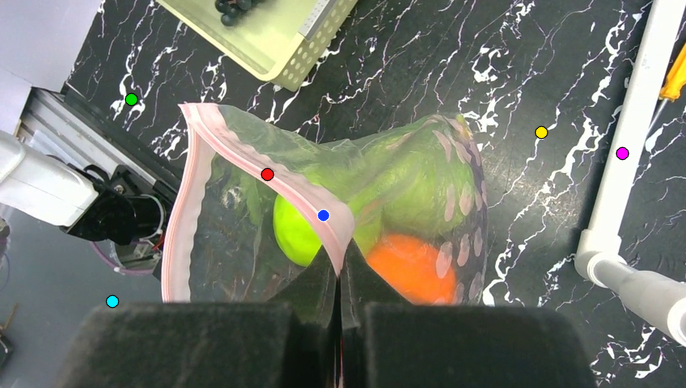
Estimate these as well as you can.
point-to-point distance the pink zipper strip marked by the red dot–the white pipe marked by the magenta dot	37.6 cm
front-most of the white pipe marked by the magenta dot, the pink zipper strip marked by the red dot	The pink zipper strip
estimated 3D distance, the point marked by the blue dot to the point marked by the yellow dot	35.9 cm
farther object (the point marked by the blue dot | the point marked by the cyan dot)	The point marked by the cyan dot
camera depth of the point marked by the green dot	54.3 cm
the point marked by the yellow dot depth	38.3 cm
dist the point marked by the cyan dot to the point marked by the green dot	32.3 cm
